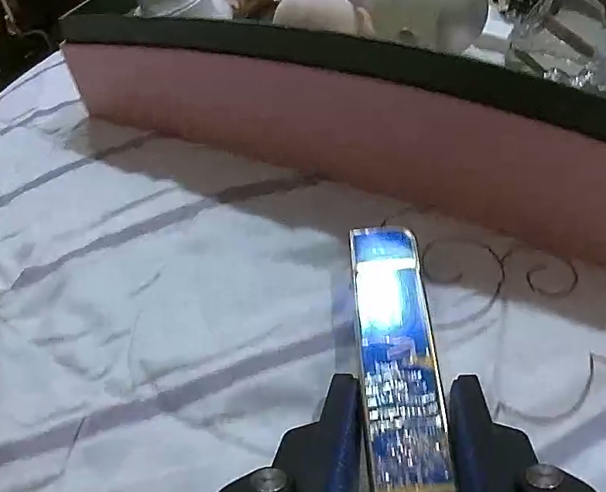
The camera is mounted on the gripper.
Input: What's the camera depth reading for the pink storage box at (411, 144)? Give it in inches. Reply in plain English.
Output: 5.9 in.
Input: What's the camera's distance to the long glossy blue box at (400, 360)? Give it in inches. Reply in plain English.
Output: Looks like 4.2 in.
Input: How long would a straight line from the long glossy blue box at (400, 360) to the pink storage box at (411, 144) be? Give it in inches. Reply in plain English.
Output: It comes to 2.9 in.
Input: Estimate depth: point (29, 417). Give it in inches. Reply in plain English.
Output: Close to 5.1 in.
Input: Measure the straight-line distance from point (6, 311) to point (148, 313). Give it in inches. Reply in plain English.
Output: Around 2.6 in.
Input: At what distance from the camera does point (206, 244) appear? Give it in inches. Reply in plain English.
Output: Maybe 6.4 in.
